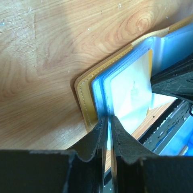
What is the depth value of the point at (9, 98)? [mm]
Somewhere near 89 mm.
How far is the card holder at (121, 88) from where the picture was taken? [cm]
Somewhere near 14 cm.
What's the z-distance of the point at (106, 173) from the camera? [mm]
I'd say 236 mm.
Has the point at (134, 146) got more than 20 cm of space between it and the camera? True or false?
false
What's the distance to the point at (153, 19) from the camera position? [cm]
14 cm from the camera.
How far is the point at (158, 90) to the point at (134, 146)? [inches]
roughly 4 in
